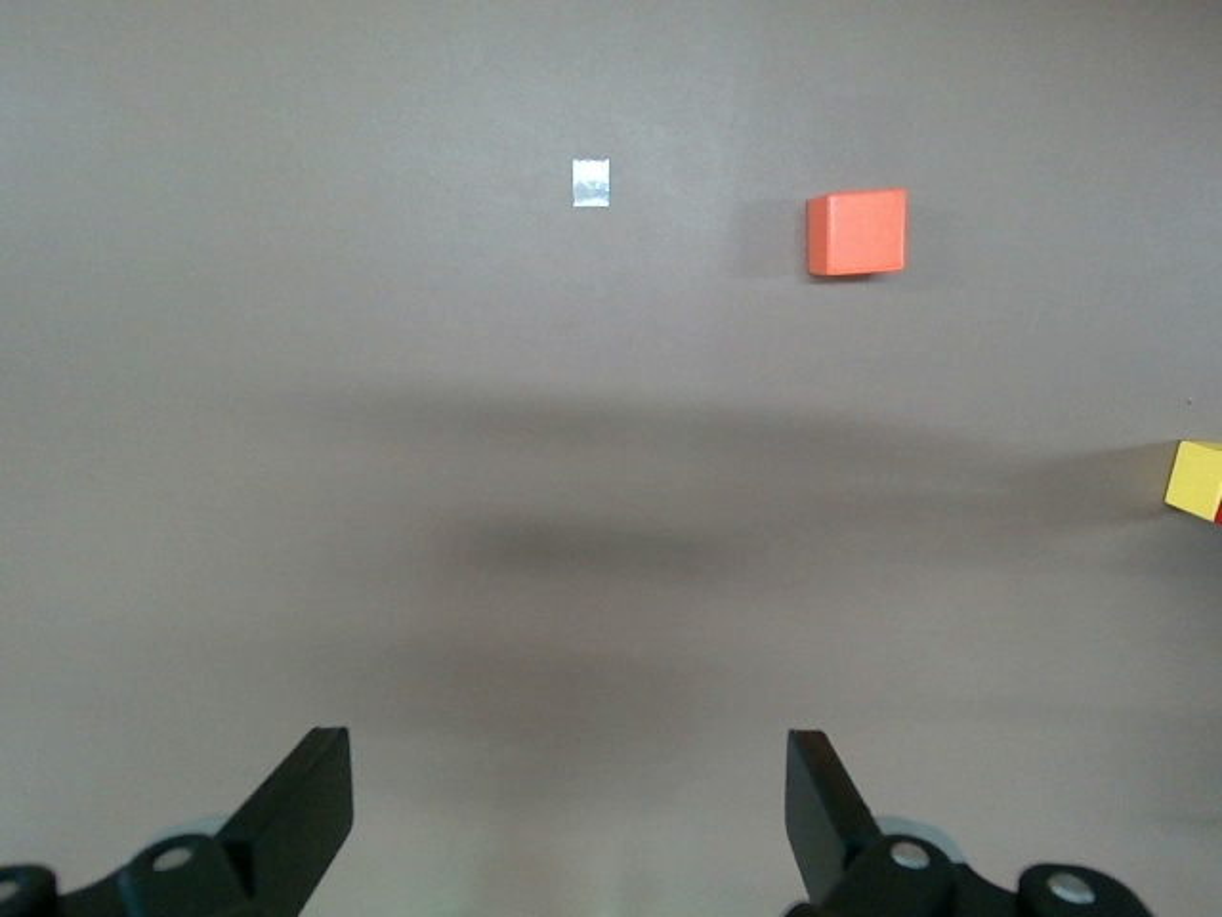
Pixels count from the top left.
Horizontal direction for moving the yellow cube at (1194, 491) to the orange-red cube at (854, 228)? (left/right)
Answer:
Left.
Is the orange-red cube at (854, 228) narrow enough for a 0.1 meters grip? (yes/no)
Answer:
Yes.
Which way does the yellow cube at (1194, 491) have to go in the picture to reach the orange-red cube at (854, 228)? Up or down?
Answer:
Up.
